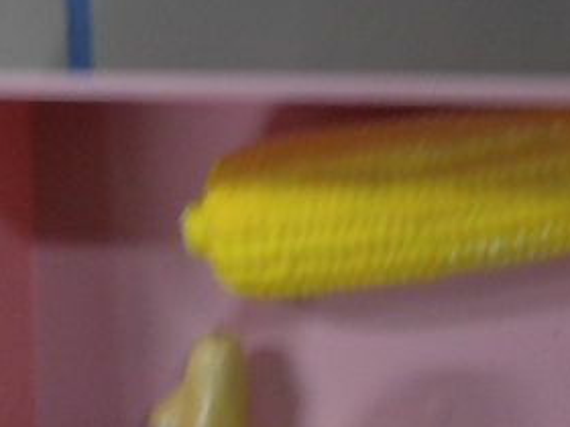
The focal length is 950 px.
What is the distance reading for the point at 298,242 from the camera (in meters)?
0.286

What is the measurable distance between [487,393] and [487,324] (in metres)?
0.024

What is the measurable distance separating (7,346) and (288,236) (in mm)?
120

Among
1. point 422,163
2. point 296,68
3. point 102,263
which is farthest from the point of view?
point 102,263

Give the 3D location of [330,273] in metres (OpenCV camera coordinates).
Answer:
(0.014, 0.018, 0.288)

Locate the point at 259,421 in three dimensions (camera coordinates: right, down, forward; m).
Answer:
(-0.009, 0.074, 0.343)

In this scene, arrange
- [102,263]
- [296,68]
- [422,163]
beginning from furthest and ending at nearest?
[102,263] → [296,68] → [422,163]

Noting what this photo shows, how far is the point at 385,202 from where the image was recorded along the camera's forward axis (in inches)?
10.98

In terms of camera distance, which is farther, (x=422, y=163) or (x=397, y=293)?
(x=397, y=293)

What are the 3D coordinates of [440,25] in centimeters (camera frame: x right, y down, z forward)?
(5.1, -6.2, 30.8)

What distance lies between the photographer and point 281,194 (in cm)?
28.6

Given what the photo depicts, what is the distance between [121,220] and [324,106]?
8.5 centimetres

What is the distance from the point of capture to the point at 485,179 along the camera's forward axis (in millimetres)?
274

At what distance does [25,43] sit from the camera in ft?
1.101

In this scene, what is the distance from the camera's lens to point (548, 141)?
0.273m

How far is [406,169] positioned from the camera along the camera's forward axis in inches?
10.98

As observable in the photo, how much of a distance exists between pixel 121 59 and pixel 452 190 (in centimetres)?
12.9

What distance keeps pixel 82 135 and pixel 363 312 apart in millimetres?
117

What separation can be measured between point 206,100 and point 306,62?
0.037 meters

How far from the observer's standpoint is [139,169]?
33.5 cm

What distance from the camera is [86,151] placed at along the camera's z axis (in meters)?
0.338

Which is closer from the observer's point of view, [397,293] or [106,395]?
[397,293]
